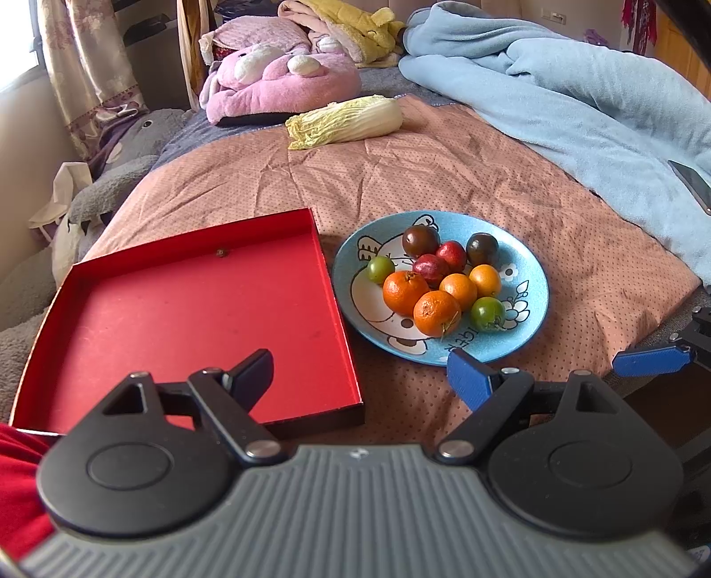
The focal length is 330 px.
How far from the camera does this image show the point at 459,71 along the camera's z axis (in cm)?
61.2

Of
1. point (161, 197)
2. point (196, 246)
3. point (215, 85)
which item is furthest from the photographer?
point (215, 85)

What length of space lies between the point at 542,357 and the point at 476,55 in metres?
0.853

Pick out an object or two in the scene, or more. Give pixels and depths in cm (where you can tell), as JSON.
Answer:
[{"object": "light blue blanket", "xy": [578, 98], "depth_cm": 48.5}, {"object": "blue cartoon plate", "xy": [529, 276], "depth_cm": 29.9}, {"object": "napa cabbage", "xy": [347, 122], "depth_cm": 53.5}, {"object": "phone", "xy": [691, 180]}, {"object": "shallow red tray", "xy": [187, 320], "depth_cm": 29.0}]

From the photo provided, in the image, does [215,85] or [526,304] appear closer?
[526,304]

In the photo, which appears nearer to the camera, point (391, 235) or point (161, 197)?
point (391, 235)

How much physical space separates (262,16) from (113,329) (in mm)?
1590

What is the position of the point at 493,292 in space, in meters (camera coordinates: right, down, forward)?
(0.121, 0.017, 0.288)

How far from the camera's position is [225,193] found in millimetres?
460

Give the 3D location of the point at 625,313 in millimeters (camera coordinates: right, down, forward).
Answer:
(265, 39, 253)

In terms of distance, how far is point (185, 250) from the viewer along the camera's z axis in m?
0.349

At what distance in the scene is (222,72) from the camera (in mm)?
646

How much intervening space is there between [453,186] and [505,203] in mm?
77

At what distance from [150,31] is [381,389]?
1889mm

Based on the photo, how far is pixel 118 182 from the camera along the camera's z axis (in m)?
0.737

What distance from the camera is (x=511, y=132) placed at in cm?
52.4

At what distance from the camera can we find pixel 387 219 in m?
0.361

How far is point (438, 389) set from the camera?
0.230 meters
